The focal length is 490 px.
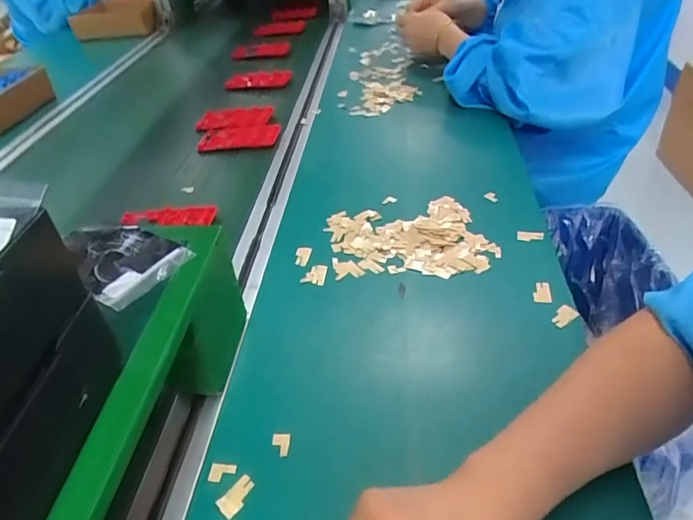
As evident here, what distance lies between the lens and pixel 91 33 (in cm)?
123.1

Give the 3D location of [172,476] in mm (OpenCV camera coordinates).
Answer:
(-125, 155, 354)

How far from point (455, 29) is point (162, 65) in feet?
1.955

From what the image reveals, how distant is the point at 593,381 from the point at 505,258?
0.192 meters

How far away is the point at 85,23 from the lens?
1208 millimetres

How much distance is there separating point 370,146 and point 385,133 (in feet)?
0.116

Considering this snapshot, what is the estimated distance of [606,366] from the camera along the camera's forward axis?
33.8 centimetres

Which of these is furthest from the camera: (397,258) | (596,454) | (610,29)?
(610,29)

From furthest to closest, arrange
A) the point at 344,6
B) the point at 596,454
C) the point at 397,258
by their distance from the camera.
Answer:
the point at 344,6
the point at 397,258
the point at 596,454

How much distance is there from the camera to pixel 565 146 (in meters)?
0.818

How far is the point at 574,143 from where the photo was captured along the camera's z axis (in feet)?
2.667

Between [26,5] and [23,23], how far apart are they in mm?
160

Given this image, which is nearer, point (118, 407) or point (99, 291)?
point (118, 407)

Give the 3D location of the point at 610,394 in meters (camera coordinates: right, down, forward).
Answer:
(0.176, 0.089, 0.328)

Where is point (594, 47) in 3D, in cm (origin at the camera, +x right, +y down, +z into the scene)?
(34.6, -29.6, 68.9)

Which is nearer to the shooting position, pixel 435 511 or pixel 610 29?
pixel 435 511

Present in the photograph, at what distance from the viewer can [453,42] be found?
0.869m

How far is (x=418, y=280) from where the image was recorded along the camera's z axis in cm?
49.0

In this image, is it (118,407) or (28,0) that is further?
(28,0)

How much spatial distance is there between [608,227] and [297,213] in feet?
1.697

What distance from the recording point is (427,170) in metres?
0.882

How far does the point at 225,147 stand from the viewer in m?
0.727

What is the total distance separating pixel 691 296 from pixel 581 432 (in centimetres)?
11.4
